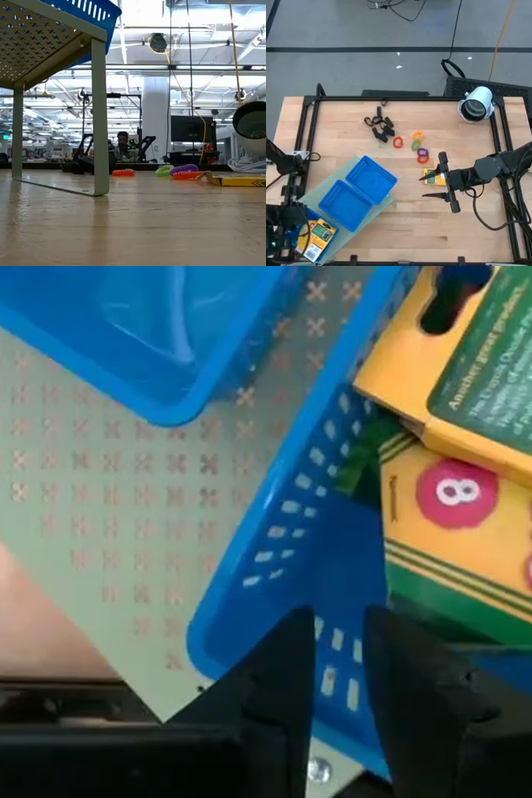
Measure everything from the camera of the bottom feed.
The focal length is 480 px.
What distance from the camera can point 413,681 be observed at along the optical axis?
0.073 m

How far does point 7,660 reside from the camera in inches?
14.26

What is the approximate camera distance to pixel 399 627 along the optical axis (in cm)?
9.1

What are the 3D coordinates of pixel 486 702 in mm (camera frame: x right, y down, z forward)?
(29, 22, 61)

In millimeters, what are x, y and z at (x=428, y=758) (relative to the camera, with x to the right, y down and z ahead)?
(24, 33, 68)

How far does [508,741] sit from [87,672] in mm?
349

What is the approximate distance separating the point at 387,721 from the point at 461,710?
0.028 meters

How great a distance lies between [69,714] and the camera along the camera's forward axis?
0.331 m

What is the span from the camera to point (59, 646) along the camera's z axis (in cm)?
35.3

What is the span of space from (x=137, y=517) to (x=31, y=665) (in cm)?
15.0

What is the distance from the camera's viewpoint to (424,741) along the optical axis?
0.226 feet

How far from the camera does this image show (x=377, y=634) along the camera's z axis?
0.090m

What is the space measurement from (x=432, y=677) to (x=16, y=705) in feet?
0.971

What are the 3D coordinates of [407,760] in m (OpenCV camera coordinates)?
(0.023, 0.037, 0.076)

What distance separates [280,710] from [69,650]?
1.080 ft

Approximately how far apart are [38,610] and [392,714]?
329 millimetres

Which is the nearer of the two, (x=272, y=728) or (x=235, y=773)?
(x=235, y=773)

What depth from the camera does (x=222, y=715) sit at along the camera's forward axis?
0.199 feet

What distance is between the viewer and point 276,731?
5.5 centimetres

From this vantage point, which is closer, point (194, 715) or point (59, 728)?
point (59, 728)
